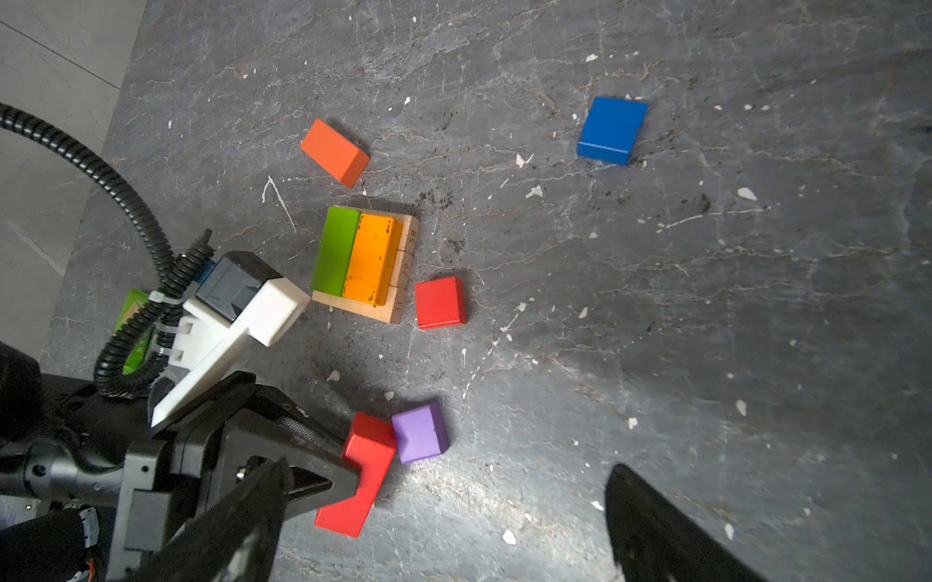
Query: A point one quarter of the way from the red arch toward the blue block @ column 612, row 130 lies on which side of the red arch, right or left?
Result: right
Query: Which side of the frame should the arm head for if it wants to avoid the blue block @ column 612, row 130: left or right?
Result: left
